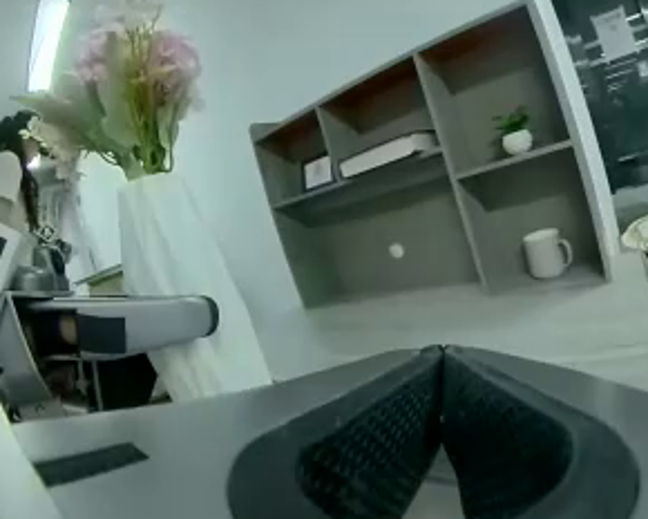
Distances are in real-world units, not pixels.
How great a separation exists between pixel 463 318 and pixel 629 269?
0.365 m

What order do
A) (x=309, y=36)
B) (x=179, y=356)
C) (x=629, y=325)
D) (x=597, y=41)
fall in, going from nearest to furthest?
(x=179, y=356)
(x=629, y=325)
(x=309, y=36)
(x=597, y=41)

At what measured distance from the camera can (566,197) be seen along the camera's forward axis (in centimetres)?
60.3

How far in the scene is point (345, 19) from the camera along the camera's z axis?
32.09 inches

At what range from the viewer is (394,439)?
0.091 metres

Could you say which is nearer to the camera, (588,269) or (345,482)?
(345,482)

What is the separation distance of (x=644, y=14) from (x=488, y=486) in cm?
383.0

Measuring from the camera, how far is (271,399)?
0.092 m

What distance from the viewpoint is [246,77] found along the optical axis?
118.3 cm

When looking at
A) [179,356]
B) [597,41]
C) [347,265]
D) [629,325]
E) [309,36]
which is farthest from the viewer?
[597,41]

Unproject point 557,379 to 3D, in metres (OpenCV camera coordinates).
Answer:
(0.059, 0.035, 0.076)

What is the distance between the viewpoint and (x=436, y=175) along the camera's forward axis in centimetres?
81.0

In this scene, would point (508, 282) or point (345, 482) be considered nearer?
point (345, 482)

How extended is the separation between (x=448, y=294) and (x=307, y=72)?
0.778 meters

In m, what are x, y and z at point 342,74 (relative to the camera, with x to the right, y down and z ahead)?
(0.029, -0.515, 0.880)

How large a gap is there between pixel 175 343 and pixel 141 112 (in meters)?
0.148

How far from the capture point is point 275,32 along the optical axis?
3.331ft

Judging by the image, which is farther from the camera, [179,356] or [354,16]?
[354,16]

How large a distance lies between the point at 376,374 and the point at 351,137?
90.5cm

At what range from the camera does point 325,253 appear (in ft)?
3.946

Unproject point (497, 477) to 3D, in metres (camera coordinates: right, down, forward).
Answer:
(0.042, 0.063, 0.080)

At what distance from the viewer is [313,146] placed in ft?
3.527

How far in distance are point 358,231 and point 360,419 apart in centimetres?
99.5
